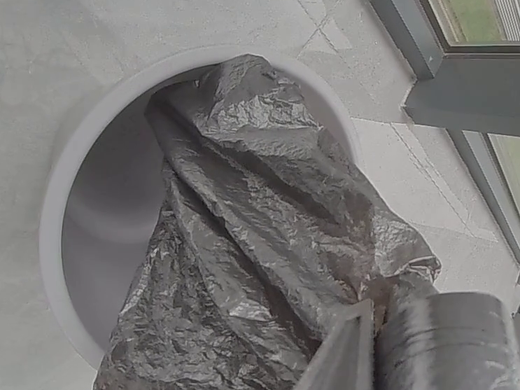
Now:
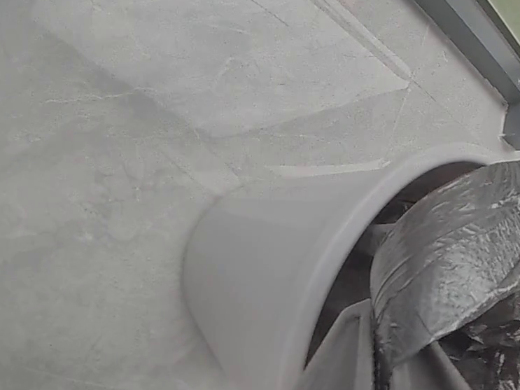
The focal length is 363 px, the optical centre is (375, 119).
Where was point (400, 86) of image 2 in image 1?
[306, 32]
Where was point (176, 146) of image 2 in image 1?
[74, 32]
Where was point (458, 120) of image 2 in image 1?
[359, 78]
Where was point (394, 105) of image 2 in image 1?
[295, 47]
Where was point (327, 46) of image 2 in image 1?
out of view
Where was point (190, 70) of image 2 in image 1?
out of view
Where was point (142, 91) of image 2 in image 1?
out of view
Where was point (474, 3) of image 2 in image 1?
out of view
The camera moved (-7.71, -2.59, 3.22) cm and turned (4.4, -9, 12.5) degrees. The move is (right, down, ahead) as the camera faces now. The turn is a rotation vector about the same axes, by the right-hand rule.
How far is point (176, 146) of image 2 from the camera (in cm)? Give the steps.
In image 1: (74, 32)
Lens distortion: too large to triangulate
Depth by eye ≈ 30.9 cm
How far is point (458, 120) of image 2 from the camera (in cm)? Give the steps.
In image 1: (359, 78)
Lens distortion: small
With the camera's turn undone = (359, 78) rotated by (-4.4, 9, -12.5) degrees = (410, 104)
Shift in x = 410 − 458 = -48 px
Pixels from centre = 410 − 375 = 35 px
Depth = (focal length × move right − pixels from centre × move ahead) / shift = (363 × (-7.71) − 35 × 3.22) / (-48) = (-2798.73 − 112.7) / (-48) = -2911.43 / (-48) = 60.7 cm
